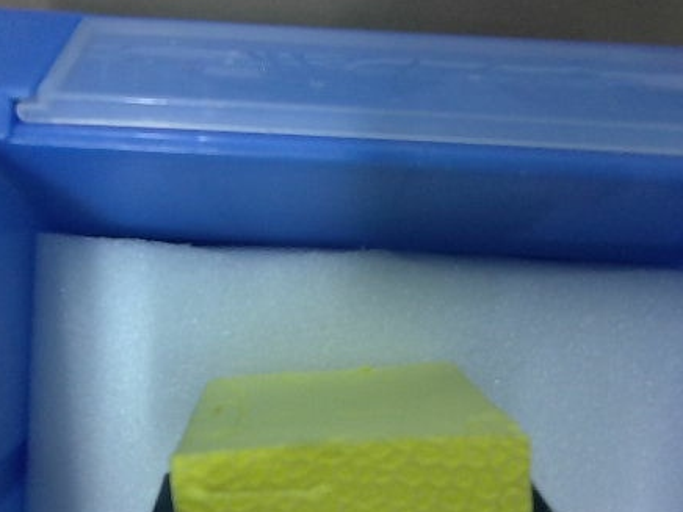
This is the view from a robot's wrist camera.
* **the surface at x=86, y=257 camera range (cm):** 17.5
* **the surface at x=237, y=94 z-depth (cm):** 14.9
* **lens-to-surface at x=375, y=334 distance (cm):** 18.2
